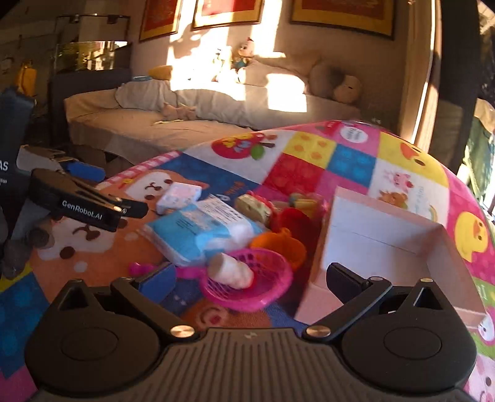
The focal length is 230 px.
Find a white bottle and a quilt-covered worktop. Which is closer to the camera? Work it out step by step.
White bottle: pixel (230, 272), depth ~ 19.0 cm
Quilt-covered worktop: pixel (355, 161), depth ~ 45.2 cm
Comparison: 19.0 < 45.2
Closer: white bottle
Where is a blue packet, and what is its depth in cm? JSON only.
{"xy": [198, 230], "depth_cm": 22.1}
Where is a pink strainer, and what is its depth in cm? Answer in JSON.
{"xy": [248, 286], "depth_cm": 20.3}
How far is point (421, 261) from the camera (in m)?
0.279
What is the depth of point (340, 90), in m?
1.070
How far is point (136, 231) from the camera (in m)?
0.270
